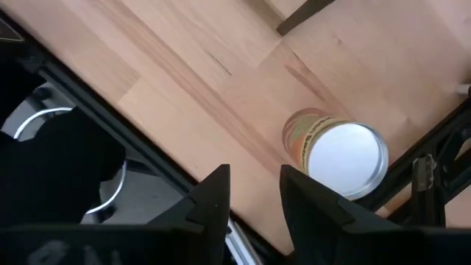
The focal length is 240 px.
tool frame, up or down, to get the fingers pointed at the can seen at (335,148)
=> down
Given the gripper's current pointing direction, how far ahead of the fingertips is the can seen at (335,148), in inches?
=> approx. 3.0in
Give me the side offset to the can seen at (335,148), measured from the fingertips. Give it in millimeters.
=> right 67mm
